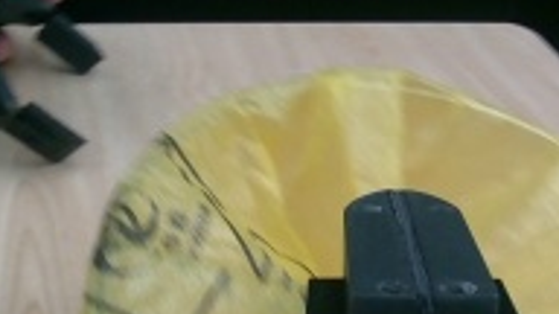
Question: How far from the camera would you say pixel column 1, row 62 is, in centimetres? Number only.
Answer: 45.7

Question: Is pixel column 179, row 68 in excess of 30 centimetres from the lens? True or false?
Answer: True

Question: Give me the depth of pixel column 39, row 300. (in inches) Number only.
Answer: 12.5

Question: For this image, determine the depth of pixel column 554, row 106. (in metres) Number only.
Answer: 0.530

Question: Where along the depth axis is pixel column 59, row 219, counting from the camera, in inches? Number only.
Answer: 14.1

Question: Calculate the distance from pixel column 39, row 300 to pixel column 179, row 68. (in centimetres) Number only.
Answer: 22.3

